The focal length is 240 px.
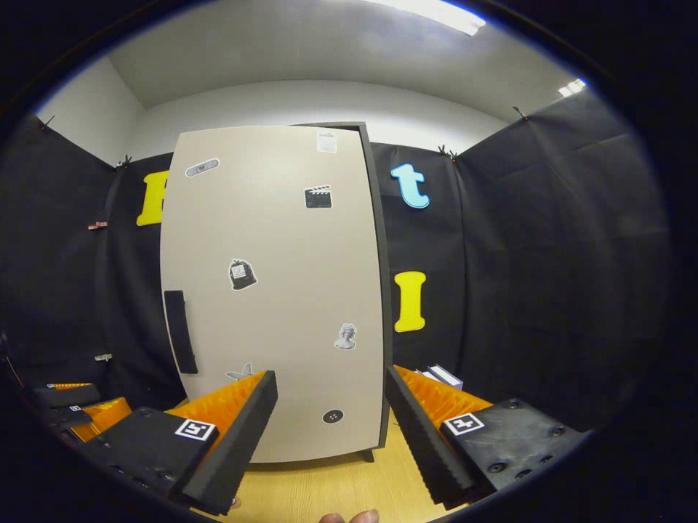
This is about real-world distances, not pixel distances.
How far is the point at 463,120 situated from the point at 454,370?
1844 mm

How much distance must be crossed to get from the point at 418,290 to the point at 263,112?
4.305ft

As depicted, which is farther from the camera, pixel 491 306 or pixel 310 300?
pixel 491 306

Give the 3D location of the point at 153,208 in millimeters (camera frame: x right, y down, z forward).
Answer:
(-757, -247, 655)

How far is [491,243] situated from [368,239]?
0.755 meters

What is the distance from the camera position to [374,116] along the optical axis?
3.650 feet

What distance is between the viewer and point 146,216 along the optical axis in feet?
2.106

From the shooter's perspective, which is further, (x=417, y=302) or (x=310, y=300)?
(x=417, y=302)

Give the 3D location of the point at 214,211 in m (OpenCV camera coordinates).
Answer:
(-0.197, -0.086, 0.295)

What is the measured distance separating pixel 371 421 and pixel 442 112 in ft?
6.243

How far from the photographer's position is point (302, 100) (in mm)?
1064

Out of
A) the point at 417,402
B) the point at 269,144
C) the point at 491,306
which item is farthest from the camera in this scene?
the point at 491,306

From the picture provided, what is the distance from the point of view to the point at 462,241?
1031mm

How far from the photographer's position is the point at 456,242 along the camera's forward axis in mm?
1024

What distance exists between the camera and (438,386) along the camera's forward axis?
0.328ft

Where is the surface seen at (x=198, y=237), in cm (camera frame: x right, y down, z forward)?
(-21.7, -4.1, 28.4)

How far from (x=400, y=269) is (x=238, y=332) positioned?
769 mm

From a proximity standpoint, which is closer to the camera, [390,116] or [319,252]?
[319,252]

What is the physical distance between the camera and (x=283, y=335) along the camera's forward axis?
0.318 metres

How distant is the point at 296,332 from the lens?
325mm

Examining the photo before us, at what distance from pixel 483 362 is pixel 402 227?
775 millimetres

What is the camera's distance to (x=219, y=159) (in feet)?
0.980

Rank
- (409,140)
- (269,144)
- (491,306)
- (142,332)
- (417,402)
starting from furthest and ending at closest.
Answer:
1. (409,140)
2. (491,306)
3. (142,332)
4. (269,144)
5. (417,402)
